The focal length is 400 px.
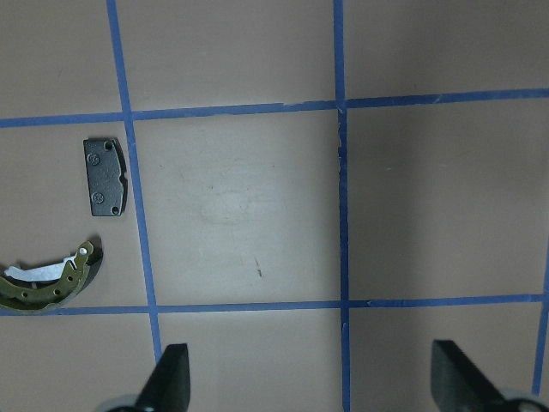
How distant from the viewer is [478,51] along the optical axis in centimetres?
41.7

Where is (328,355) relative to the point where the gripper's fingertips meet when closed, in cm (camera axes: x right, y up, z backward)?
(5.3, -13.1, -34.6)

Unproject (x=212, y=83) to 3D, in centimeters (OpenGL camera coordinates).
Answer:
(-7.1, 13.6, -43.6)

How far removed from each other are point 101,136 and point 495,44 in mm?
440

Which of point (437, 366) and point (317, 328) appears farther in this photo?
point (317, 328)

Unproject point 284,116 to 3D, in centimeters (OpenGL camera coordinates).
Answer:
(0.8, 10.1, -44.0)

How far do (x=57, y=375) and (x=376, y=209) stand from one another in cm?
47.0

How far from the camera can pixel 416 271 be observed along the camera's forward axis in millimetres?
475

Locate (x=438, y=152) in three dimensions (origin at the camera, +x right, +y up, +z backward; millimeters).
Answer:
(180, 61, -442)

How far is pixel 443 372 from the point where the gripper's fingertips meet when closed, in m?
0.051

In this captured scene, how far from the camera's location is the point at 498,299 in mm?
479

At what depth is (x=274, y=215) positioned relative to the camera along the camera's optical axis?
46.7 centimetres

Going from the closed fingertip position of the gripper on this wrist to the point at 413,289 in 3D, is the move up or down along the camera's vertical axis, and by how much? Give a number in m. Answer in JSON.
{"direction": "down", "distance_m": 0.042}

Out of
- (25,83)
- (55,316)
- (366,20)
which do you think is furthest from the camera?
(55,316)

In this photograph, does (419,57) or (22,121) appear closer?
(419,57)

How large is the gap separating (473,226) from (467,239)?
1.6 cm

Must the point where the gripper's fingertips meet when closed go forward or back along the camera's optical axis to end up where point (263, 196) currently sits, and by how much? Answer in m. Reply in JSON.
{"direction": "forward", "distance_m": 0.302}

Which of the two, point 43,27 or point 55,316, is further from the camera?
point 55,316

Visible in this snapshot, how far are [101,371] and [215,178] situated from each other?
0.306 m

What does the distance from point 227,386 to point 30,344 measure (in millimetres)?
265

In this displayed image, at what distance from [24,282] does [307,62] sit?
0.431 m

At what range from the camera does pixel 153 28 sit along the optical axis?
0.426m

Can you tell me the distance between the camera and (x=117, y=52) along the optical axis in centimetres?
43.3

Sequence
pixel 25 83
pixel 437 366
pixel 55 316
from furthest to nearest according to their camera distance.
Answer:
pixel 55 316
pixel 25 83
pixel 437 366

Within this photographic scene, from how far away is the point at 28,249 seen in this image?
491 mm

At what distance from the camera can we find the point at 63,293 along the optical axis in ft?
1.561

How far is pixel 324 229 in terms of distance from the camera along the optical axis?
0.468 metres
